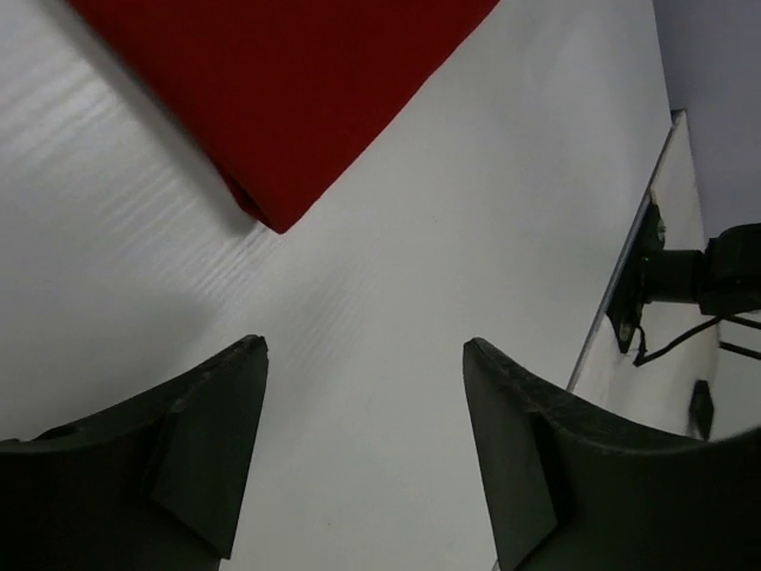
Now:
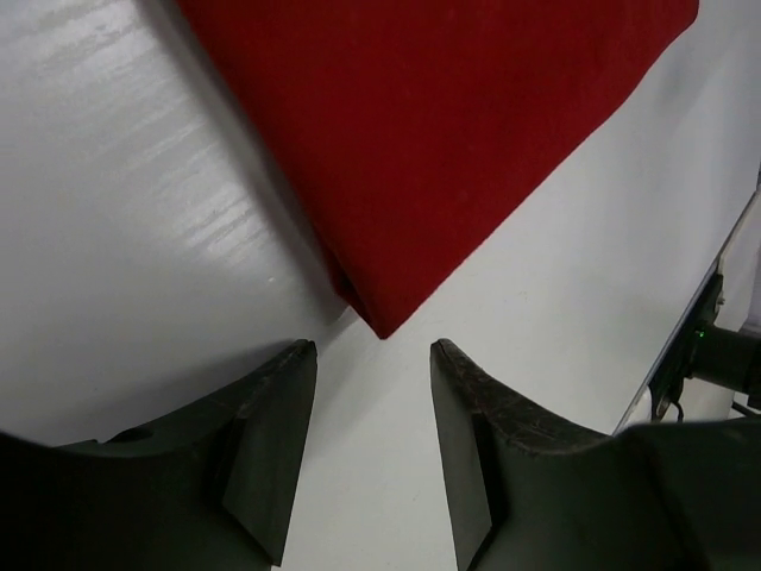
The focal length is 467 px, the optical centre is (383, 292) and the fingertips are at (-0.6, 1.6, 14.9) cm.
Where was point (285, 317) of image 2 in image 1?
[200, 236]
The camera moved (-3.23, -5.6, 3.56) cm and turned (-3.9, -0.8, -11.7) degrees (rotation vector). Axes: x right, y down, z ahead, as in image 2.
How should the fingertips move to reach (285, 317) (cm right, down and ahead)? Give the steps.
In image 1: (200, 236)
Lens distortion: small
Corrected for the turn = (200, 236) rotated by (3.9, 0.8, 11.7) degrees = (224, 168)
Disparity in y = 168 - 317 = -149 px
Pixels from centre = 168 - 292 = -124 px
Depth = (focal length * move down - pixels from centre * move ahead) / disparity = (467 * (-5.6) - (-124) * 3.56) / (-149) = (-2615.2 - (-441.44)) / (-149) = -2173.76 / (-149) = 14.6 cm
Right of the camera = (x - centre x) * depth / focal length = (285 - 383) * 14.6 / 467 = -3.1 cm
Down from the camera = (y - centre y) * depth / focal length = (317 - 292) * 14.6 / 467 = 0.8 cm
Offset = (right, down, depth) - fingertips = (-3.1, 0.8, 14.6) - (-0.6, 1.6, 14.9) = (-2.5, -0.8, -0.3) cm
Between the fingers? maybe
